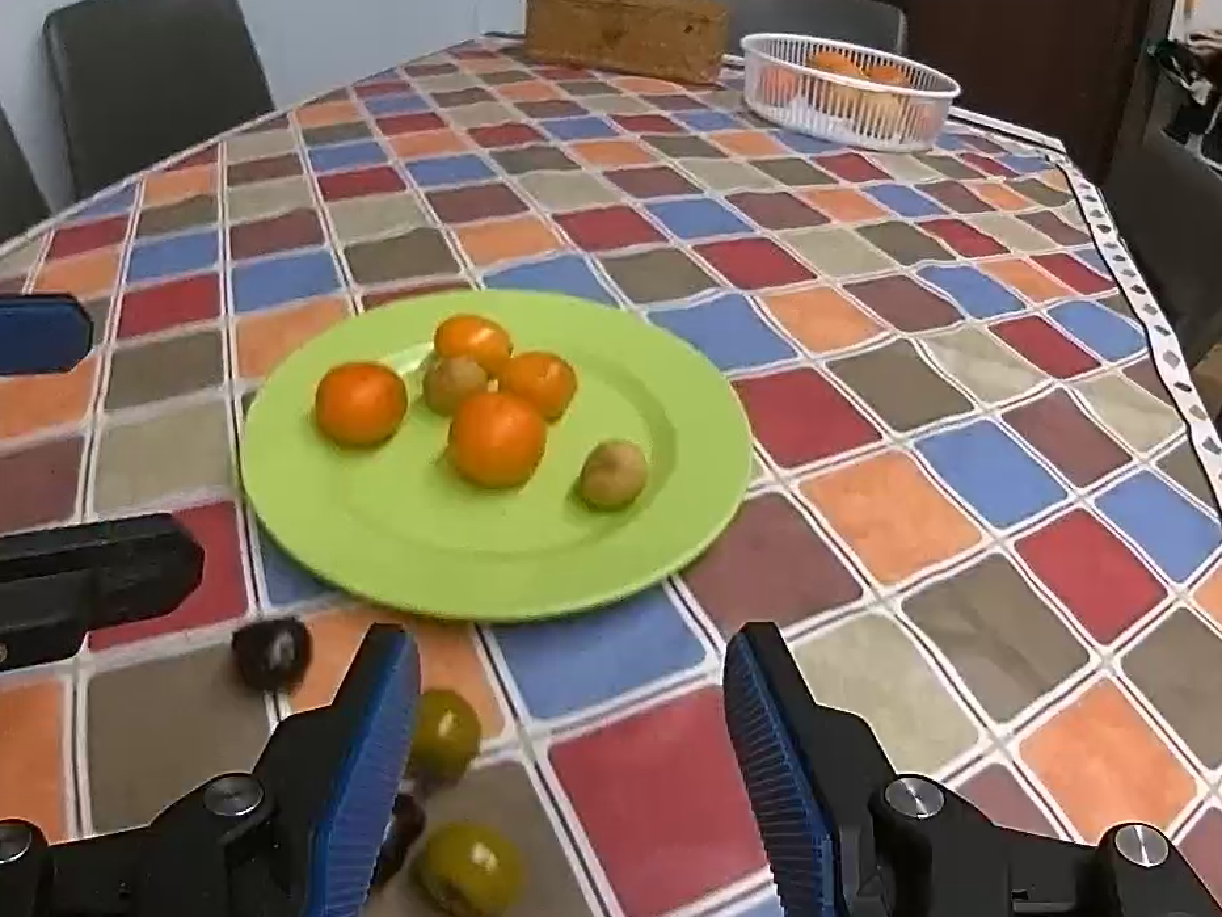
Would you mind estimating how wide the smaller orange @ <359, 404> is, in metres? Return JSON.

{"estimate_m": 0.040}

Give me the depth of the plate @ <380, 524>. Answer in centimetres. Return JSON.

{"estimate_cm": 31.1}

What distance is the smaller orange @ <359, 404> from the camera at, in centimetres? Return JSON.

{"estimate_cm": 33.1}

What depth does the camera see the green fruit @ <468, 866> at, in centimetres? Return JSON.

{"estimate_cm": 18.8}

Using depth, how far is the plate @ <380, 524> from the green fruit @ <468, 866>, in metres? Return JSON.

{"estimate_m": 0.153}

